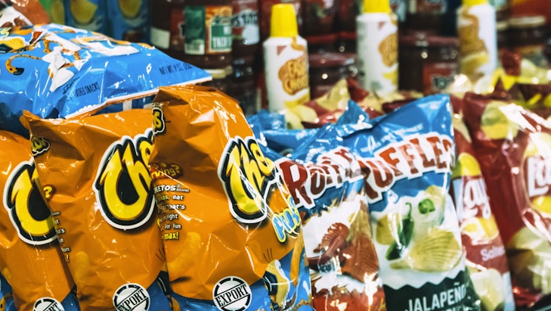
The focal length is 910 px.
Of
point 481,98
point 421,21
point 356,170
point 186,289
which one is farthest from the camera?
point 421,21

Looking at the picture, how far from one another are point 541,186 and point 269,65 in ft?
1.73

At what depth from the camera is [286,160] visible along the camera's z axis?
1.30 m

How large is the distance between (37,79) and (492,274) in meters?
0.77

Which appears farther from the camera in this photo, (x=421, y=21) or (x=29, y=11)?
(x=421, y=21)

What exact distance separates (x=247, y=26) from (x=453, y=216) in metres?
0.53

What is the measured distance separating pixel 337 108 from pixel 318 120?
0.22ft

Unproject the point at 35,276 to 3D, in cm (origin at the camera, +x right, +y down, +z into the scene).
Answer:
(-30, 15, 115)

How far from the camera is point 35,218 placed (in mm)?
1157

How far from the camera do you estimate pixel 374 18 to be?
1.76m

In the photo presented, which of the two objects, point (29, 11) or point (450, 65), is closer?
point (29, 11)

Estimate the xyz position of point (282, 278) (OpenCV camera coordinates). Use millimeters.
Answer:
(9, 153, 1137)

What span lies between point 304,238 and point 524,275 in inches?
18.3

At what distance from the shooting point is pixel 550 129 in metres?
1.60

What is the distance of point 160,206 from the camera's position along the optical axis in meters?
1.12

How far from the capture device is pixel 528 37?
6.87 ft

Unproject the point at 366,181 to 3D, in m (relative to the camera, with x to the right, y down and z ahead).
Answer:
(0.14, 0.04, 1.37)

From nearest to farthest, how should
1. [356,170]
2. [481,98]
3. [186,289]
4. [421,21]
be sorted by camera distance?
[186,289], [356,170], [481,98], [421,21]

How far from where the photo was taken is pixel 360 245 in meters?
1.32

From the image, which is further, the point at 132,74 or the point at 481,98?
the point at 481,98

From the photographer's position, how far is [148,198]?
1.15 metres

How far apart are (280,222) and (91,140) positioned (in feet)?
0.82

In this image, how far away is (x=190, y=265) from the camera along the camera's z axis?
3.60 feet
